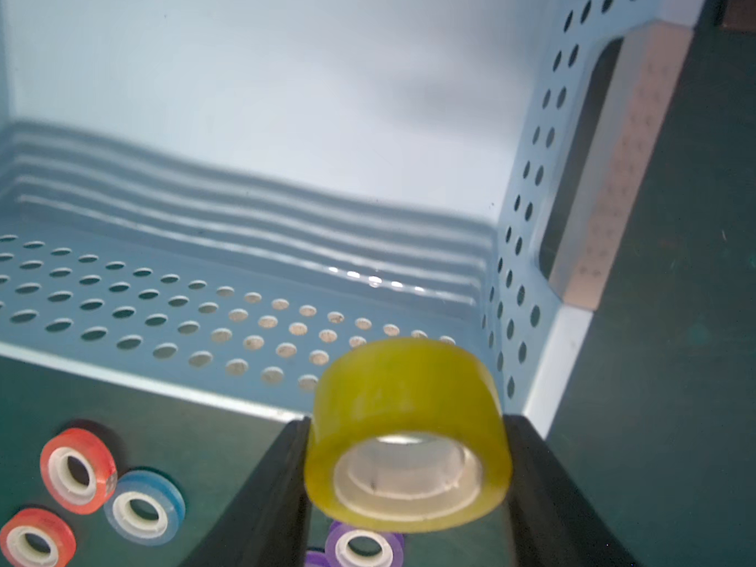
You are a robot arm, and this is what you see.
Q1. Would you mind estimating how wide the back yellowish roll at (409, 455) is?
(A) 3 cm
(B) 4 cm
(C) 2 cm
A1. B

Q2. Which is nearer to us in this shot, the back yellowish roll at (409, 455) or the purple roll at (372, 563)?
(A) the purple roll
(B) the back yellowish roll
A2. B

